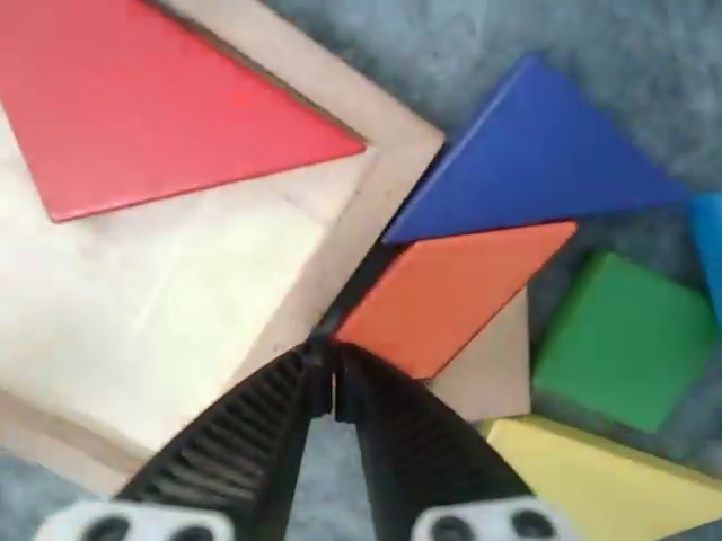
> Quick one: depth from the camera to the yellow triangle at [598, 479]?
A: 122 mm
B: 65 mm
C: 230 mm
A
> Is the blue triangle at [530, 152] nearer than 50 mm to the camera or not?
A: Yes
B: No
B
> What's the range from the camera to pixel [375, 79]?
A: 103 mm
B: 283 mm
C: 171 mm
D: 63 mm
A
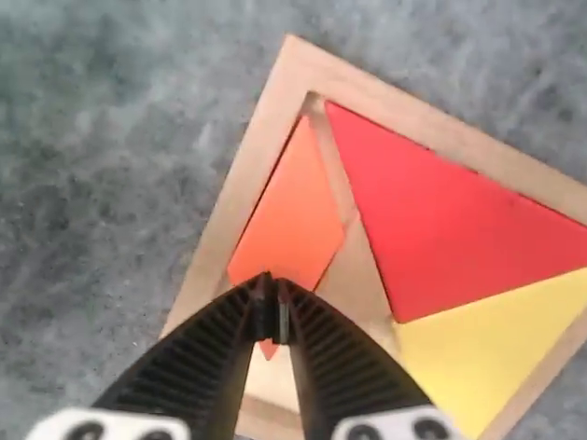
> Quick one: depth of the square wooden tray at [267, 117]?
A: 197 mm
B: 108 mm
B
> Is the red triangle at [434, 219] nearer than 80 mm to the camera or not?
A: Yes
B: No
B
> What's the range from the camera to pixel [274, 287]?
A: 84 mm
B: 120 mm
B
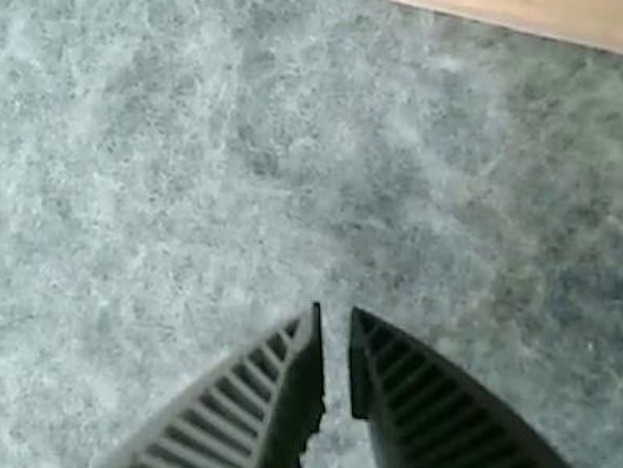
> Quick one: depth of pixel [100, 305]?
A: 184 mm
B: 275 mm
A
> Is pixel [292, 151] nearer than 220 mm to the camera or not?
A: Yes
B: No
A
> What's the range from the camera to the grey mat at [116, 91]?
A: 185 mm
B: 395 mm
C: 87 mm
A
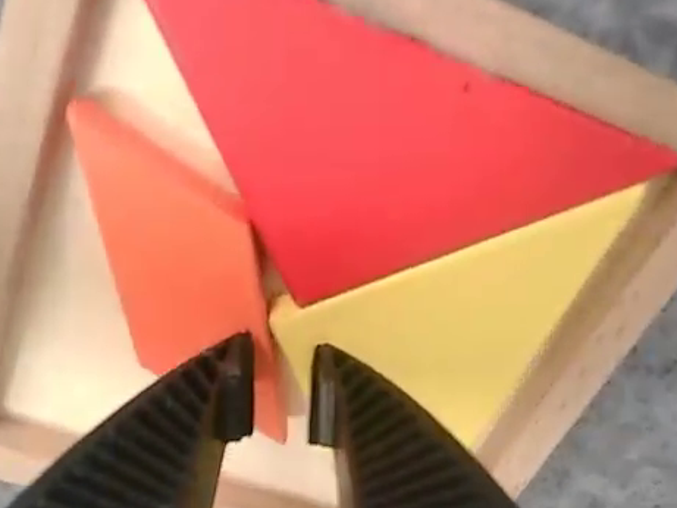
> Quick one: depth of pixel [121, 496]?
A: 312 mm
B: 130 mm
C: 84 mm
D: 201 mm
C
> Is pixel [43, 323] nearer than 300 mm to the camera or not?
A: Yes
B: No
A
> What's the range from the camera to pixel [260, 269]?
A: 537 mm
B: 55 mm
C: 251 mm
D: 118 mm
D
